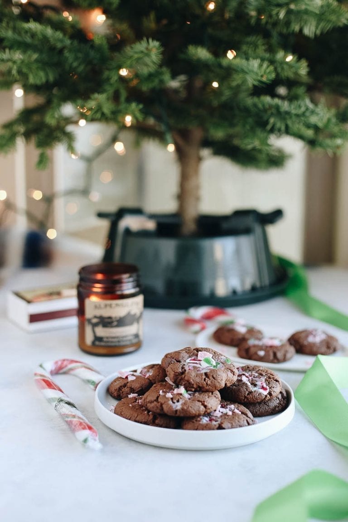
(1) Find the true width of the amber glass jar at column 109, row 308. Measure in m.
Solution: 0.068 m wide.
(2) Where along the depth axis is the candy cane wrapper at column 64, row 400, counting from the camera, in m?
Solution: 0.758 m from the camera.
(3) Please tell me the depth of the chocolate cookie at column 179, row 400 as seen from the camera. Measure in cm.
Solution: The depth is 69.7 cm.
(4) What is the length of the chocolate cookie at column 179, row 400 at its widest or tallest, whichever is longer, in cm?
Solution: It measures roughly 6.4 cm.
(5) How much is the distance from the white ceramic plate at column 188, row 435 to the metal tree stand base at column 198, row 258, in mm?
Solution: Around 412 mm, point to point.
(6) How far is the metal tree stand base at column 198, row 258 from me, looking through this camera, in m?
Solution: 1.071 m.
